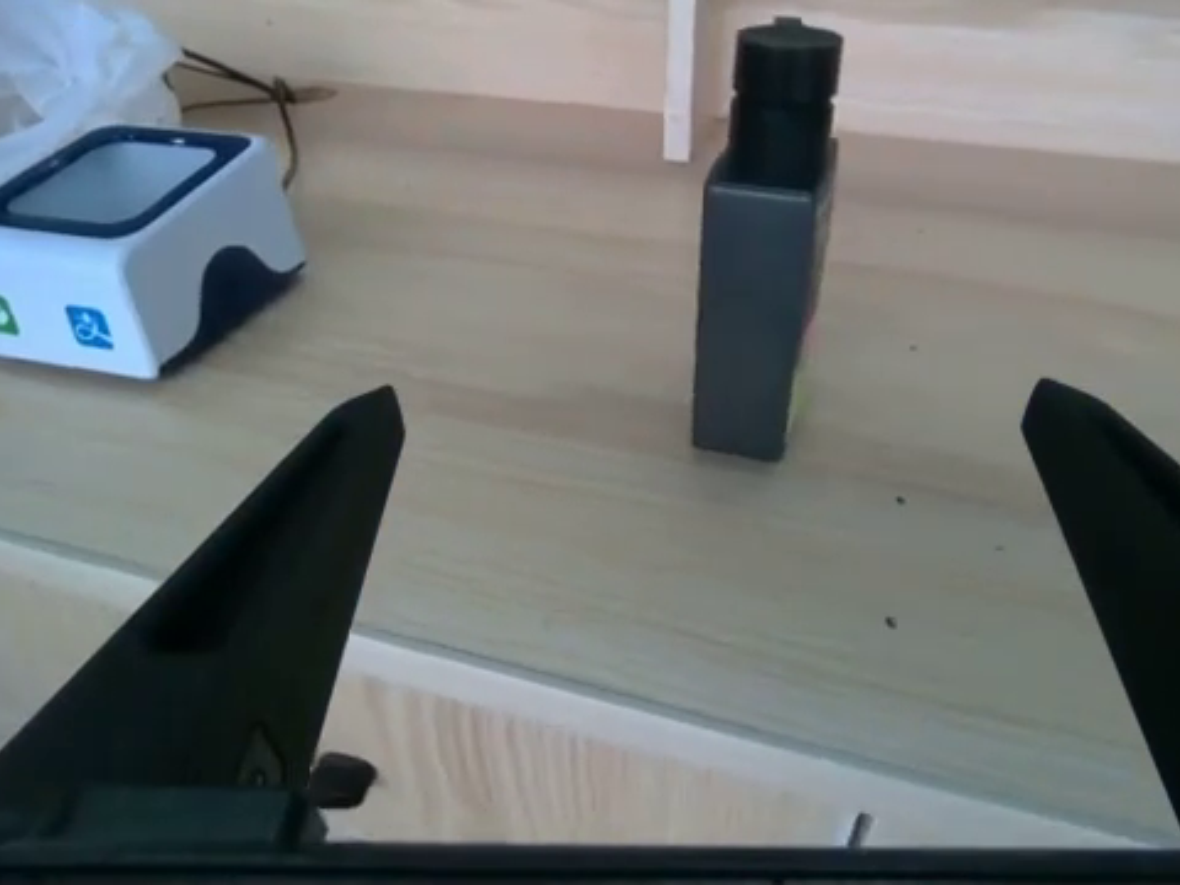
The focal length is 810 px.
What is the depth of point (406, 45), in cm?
65.3
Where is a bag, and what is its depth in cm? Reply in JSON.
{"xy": [6, 72], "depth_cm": 54.8}
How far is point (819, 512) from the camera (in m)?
0.273
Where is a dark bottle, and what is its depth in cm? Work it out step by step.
Location: (770, 180)
Edge pixels: (702, 230), (824, 244)
Size in the image = √((824 - 702)² + (244 - 230)²) = 123 px
Actual size ≈ 3.6 cm
Distance from the camera = focal length · actual size / size in the image = 810 · 3.6 / 123 = 23.7 cm
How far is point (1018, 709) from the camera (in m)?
0.215
